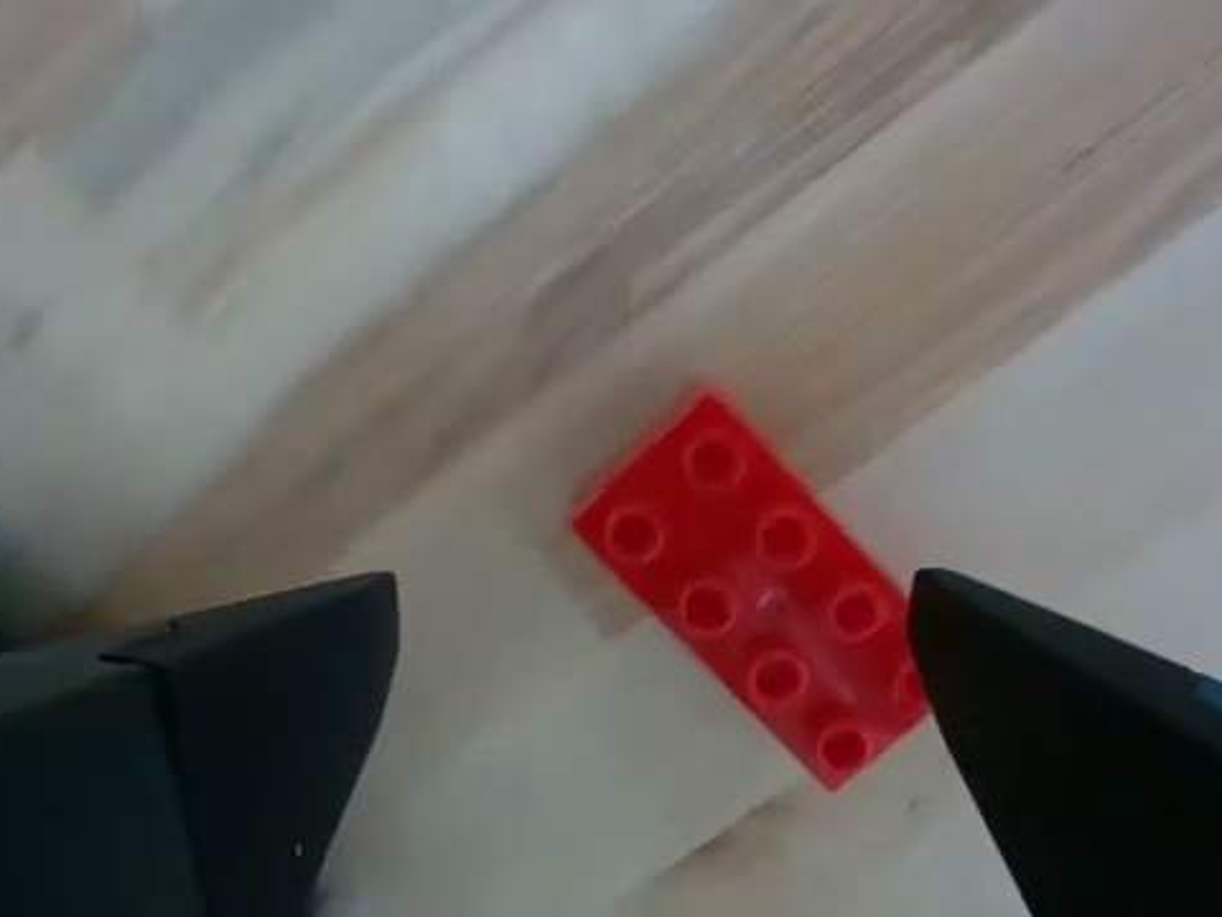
Prompt: Is the red block located at (x=706, y=523)'s width under 2.9 inches? Return a boolean.
Response: True

